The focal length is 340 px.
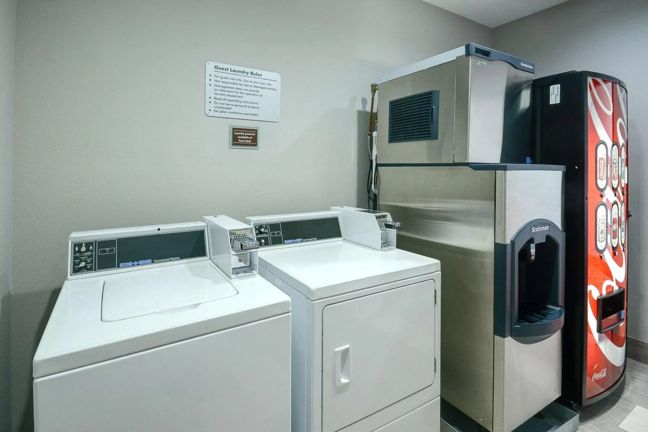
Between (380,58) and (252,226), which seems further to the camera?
(380,58)

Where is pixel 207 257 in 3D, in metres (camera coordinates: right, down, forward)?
(-0.52, 0.19, 1.54)

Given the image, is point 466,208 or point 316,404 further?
point 466,208

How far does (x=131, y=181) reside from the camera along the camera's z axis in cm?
162

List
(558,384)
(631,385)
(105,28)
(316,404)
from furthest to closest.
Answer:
(631,385) > (558,384) > (105,28) > (316,404)

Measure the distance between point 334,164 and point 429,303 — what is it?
111 cm

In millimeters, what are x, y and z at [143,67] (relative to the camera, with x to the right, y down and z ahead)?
(-842, -692, 1606)

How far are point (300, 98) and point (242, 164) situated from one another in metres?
0.54

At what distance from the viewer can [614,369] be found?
6.58 ft

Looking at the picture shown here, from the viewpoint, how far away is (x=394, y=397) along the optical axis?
1378 millimetres

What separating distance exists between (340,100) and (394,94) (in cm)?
37

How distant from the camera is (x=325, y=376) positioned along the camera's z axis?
1.19 metres

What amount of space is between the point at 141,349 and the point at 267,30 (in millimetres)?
1731

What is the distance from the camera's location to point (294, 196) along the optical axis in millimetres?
2078

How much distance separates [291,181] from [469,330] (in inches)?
48.8

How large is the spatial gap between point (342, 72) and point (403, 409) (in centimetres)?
190

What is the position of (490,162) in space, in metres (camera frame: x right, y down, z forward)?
(0.82, -0.27, 1.71)

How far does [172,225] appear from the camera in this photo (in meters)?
1.51

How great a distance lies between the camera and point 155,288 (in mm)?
1198

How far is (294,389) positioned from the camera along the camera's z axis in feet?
4.18

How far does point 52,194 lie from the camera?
4.83ft

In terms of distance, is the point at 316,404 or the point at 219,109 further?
the point at 219,109

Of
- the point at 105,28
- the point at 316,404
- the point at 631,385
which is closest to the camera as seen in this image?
the point at 316,404
